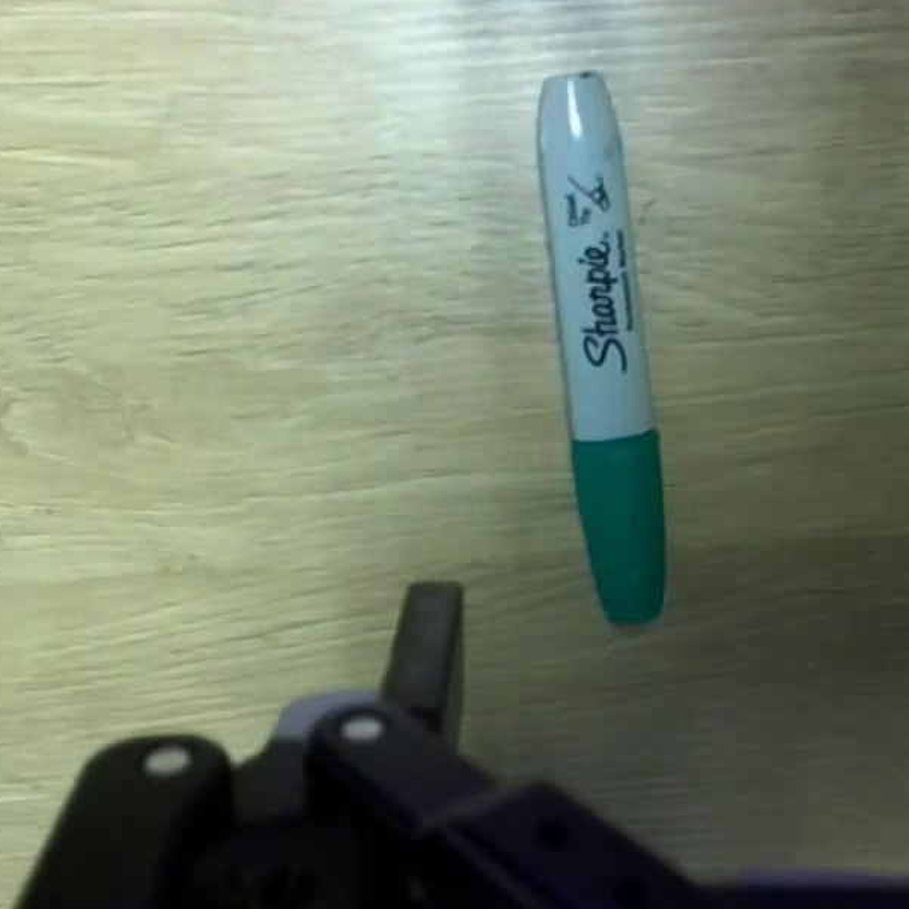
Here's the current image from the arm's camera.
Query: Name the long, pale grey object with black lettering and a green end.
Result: a Sharpie permanent marker
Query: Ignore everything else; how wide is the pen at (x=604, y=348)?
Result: ~0.8 inches
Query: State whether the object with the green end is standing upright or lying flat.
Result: It is lying flat on the wood-grain surface.
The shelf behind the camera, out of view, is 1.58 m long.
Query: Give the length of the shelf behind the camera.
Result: 1.58 m
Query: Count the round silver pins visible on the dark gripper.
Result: two
